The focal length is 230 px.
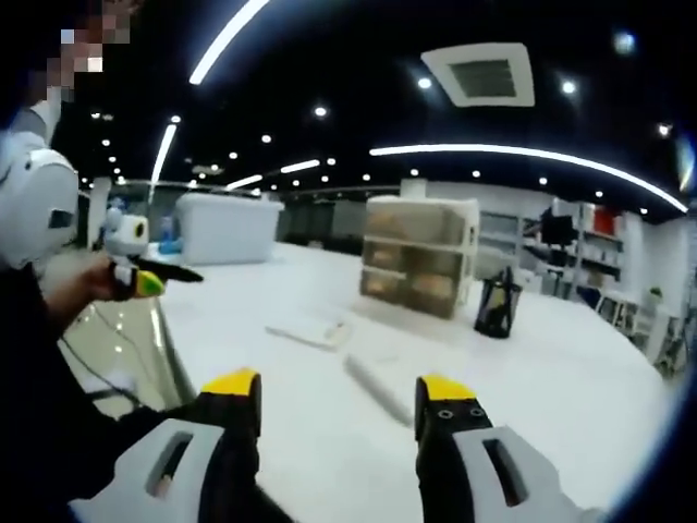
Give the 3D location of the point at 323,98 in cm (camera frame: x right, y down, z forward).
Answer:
(-26.5, -240.5, 257.1)

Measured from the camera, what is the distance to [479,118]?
2.224 metres

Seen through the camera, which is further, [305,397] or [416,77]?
[416,77]

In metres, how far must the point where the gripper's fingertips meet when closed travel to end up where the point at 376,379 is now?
0.097

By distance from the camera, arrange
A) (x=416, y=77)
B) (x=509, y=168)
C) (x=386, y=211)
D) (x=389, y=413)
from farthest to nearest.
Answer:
(x=509, y=168) → (x=416, y=77) → (x=386, y=211) → (x=389, y=413)

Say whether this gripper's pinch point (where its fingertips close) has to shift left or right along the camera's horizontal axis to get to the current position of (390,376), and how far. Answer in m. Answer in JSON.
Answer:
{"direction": "right", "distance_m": 0.037}

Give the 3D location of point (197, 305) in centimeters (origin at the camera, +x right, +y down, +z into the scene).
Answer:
(-26.7, 6.5, 36.0)

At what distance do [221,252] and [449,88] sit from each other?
238.0 centimetres

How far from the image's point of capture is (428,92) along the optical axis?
2.043 metres

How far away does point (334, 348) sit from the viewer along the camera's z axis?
28.6 cm

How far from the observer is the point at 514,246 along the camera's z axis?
385.0cm

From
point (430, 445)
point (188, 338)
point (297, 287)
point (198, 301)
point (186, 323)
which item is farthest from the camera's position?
point (297, 287)

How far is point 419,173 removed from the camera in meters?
5.011

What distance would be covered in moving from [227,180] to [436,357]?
714.3 cm

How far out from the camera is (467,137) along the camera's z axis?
285.4 cm

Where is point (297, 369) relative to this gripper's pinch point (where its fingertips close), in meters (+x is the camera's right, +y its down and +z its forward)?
(-0.060, 0.053, 0.103)

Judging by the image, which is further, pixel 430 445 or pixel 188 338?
pixel 188 338

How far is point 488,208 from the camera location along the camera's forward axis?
14.184 feet

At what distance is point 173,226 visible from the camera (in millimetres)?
1029

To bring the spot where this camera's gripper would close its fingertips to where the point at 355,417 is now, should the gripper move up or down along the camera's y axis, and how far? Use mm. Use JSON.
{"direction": "down", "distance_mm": 70}

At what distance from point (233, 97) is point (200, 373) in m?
3.736

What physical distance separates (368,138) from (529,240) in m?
3.835

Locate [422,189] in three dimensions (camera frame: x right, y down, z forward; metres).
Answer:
(1.930, -1.981, 5.153)

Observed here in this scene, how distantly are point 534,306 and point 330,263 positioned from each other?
2.935ft

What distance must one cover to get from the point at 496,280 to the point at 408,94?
9.671 feet

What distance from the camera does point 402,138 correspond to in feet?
11.421

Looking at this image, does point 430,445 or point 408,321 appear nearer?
point 430,445
